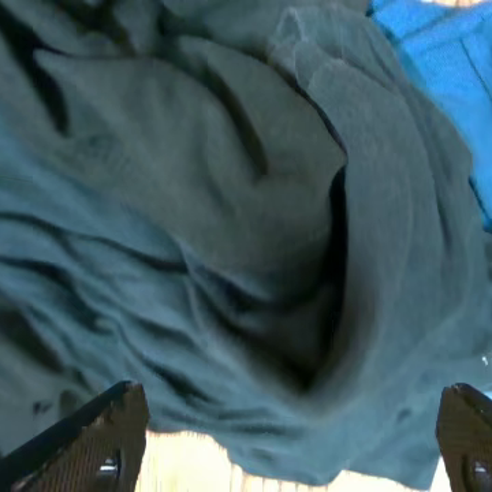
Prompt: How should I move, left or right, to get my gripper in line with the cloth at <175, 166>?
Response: The cloth at <175, 166>? left.

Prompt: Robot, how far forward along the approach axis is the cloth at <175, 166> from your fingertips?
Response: Roughly 0.07 metres.

